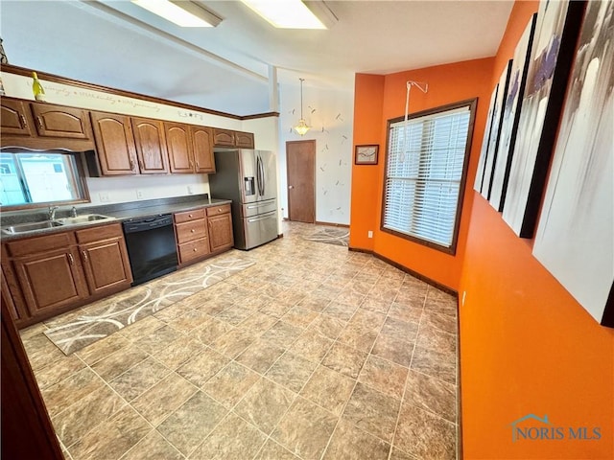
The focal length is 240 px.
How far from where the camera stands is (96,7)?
270cm

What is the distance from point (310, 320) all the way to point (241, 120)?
168 inches

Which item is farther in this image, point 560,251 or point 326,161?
point 326,161

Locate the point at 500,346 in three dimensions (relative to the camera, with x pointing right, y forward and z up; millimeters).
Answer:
(745, 906, -449)

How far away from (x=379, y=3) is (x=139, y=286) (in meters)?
3.91

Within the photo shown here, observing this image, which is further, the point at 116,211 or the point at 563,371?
the point at 116,211

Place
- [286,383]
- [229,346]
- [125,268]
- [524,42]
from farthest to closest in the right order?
[125,268] > [229,346] > [286,383] > [524,42]

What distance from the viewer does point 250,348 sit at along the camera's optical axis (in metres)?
2.02

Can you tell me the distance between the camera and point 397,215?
3.41m

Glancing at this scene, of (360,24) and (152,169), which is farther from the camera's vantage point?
(152,169)

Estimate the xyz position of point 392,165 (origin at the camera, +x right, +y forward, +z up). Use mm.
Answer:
(1242, 3400, 937)

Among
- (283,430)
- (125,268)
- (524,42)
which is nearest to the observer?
(524,42)

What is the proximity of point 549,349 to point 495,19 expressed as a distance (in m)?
2.41

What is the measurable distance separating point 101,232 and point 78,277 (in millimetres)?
519

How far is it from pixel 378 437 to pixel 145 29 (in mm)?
5029

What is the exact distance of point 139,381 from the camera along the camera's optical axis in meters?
1.71

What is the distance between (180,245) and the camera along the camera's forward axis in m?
3.48

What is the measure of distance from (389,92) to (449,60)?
0.87 meters

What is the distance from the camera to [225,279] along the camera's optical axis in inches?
129

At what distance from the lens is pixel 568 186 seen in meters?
0.49

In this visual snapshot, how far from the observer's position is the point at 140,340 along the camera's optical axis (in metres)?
2.11

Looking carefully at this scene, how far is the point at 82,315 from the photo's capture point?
2467 millimetres

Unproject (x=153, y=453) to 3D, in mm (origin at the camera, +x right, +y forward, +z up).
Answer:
(-834, 1280, -1220)
